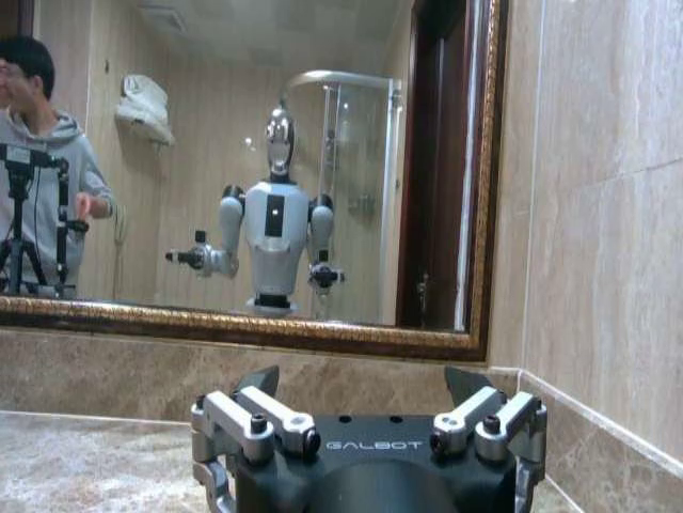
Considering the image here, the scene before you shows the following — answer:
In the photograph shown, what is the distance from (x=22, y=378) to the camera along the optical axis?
24.05 inches

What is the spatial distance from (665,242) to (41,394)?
0.954 m

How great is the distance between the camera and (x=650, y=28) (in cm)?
43.0

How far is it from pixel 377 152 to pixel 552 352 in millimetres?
928

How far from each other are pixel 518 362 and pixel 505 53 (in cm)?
43.5

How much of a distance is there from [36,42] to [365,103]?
3.391ft

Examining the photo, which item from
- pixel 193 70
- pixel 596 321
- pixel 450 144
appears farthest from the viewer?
pixel 193 70

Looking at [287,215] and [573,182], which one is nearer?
[573,182]

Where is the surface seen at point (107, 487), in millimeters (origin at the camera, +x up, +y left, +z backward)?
(-217, 306, -444)

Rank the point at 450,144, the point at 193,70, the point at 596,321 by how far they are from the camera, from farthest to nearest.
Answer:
the point at 193,70 → the point at 450,144 → the point at 596,321

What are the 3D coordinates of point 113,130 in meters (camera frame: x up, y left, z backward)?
(0.349, 0.808, -1.207)

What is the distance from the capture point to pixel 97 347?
2.020 ft

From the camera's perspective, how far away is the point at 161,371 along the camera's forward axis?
2.029ft

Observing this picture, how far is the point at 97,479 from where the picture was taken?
46.1 centimetres

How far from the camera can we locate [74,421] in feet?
1.932

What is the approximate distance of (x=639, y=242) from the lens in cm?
42.8

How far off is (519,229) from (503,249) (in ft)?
0.133

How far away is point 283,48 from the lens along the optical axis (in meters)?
1.450

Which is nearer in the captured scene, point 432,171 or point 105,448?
point 105,448

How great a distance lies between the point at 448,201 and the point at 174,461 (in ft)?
2.468

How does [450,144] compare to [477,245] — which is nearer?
[477,245]

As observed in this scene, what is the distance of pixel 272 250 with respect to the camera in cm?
96.9

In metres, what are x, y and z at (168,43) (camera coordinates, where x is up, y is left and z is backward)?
(0.683, 0.728, -1.424)
